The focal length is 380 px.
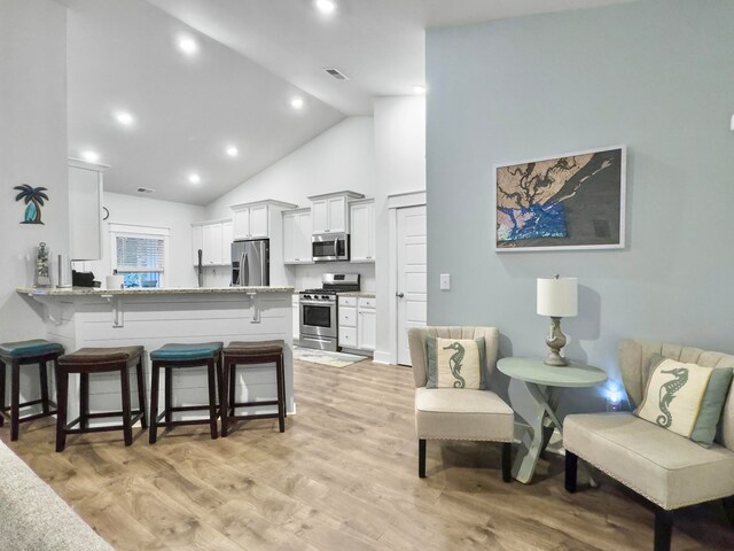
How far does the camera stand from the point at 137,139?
5711 millimetres

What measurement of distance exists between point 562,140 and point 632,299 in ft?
3.65

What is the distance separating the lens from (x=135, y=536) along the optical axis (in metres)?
1.77

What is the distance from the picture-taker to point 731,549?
5.61 ft

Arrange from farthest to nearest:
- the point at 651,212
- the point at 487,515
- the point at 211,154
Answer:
the point at 211,154
the point at 651,212
the point at 487,515

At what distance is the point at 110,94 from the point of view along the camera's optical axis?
4.84m

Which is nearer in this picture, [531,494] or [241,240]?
[531,494]

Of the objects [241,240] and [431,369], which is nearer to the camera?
[431,369]

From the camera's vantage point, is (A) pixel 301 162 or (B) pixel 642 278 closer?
(B) pixel 642 278

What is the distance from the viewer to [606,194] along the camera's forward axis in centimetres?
238

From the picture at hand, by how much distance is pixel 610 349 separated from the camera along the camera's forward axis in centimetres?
240

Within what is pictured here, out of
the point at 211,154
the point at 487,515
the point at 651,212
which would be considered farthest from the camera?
the point at 211,154

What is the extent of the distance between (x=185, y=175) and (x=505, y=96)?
6081 mm

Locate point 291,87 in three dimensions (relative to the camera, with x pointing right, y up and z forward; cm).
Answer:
(-103, 258, 521)

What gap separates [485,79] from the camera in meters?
2.78

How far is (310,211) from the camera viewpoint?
21.0 ft

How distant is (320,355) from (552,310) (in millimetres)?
3832

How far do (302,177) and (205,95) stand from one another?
2.06 m

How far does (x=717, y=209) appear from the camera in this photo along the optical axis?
6.98 ft

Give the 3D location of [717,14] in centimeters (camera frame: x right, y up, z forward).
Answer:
(196, 146, 212)

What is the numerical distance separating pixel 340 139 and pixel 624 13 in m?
4.48

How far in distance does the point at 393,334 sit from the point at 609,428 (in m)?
3.16

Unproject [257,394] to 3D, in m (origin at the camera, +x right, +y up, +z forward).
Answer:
(-0.91, -0.99, 3.16)
